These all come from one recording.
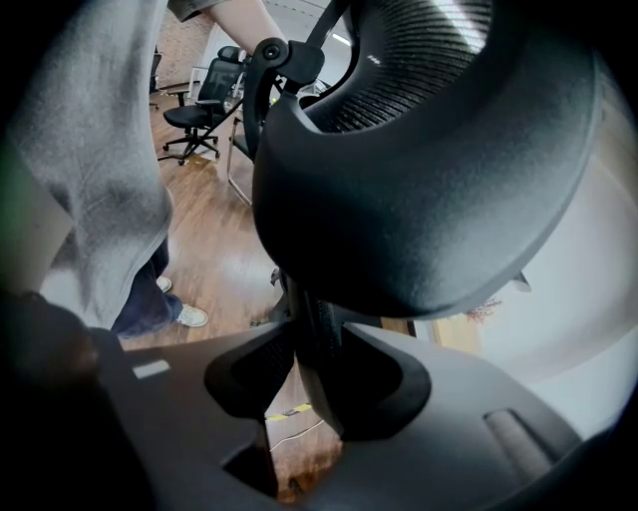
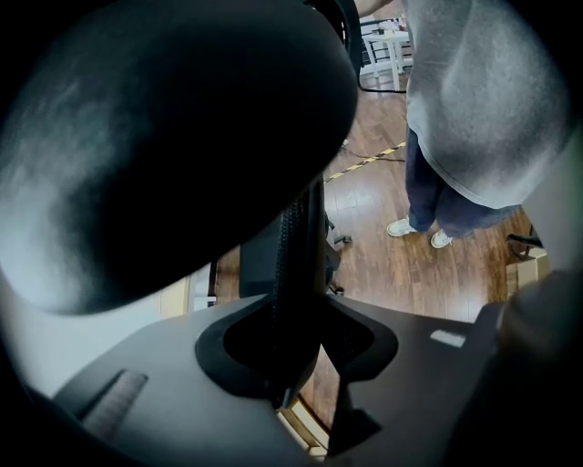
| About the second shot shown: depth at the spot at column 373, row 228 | 84 cm |
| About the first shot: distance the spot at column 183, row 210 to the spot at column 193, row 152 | 86 cm |
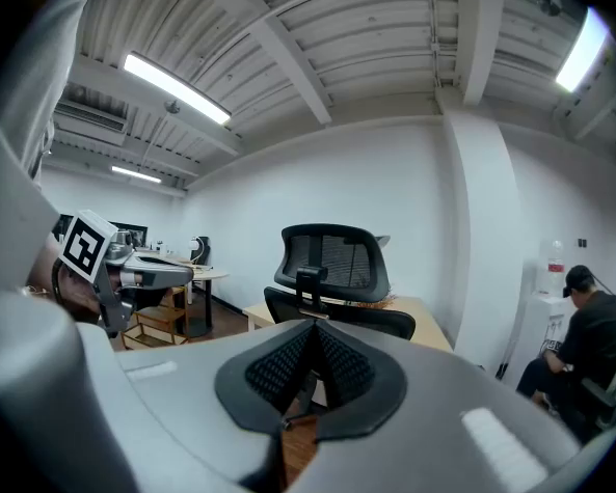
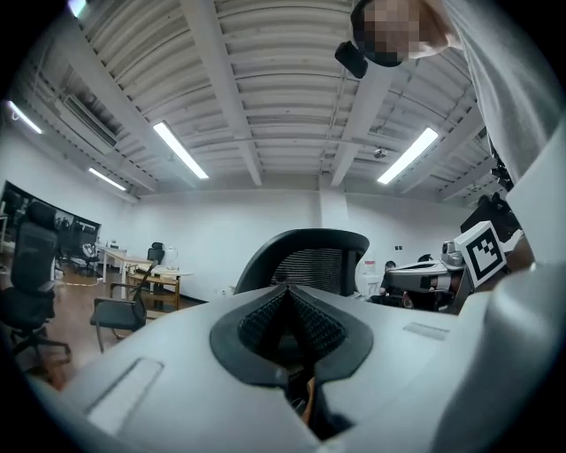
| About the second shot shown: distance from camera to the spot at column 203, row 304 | 127 cm |
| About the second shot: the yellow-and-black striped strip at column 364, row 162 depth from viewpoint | 101 cm |
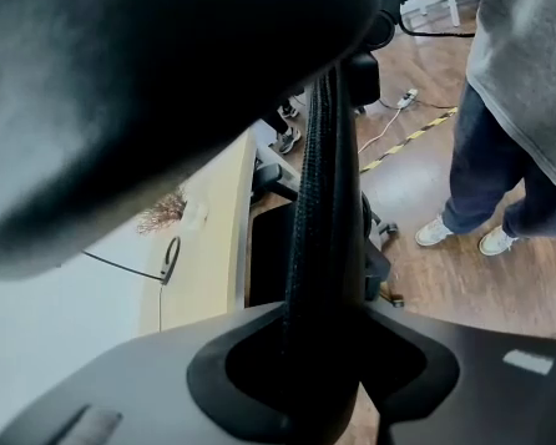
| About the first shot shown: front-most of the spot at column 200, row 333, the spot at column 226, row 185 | the spot at column 200, row 333 |
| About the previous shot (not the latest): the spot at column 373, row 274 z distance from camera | 196 cm |
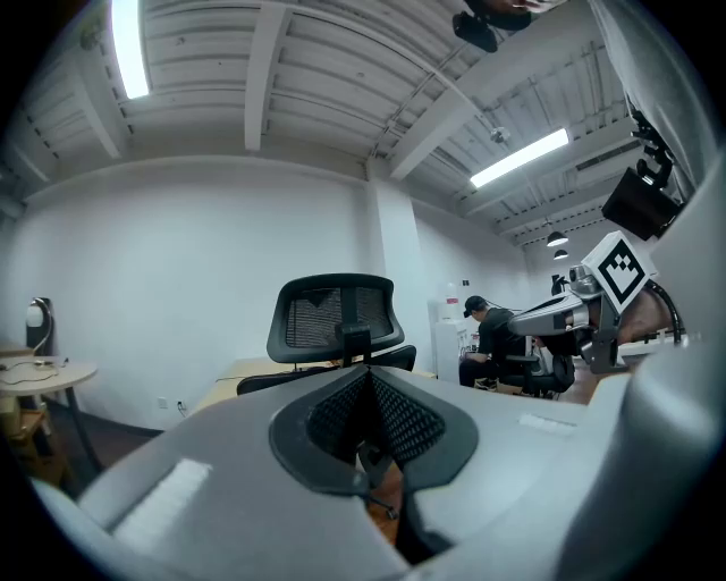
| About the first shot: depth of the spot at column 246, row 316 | 79 cm |
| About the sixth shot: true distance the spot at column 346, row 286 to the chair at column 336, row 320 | 7 cm |
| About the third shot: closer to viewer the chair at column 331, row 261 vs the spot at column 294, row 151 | the chair at column 331, row 261 |
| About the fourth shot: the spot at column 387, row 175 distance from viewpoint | 170 cm |
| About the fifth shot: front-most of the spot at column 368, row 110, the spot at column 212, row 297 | the spot at column 212, row 297 |
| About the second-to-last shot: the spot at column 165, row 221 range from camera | 55 cm |
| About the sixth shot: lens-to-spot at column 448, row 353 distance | 168 cm |
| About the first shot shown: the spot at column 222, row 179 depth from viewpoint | 117 cm |
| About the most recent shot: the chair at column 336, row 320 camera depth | 34 cm |
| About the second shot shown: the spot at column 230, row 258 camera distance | 148 cm |
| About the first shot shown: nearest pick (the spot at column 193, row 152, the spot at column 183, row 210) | the spot at column 183, row 210 |
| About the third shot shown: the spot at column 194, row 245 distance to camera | 157 cm |
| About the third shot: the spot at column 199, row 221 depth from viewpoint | 293 cm |
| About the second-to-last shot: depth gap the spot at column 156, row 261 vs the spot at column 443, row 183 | 19 cm |
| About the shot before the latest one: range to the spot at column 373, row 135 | 109 cm |
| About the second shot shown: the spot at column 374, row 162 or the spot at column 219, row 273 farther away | the spot at column 219, row 273 |
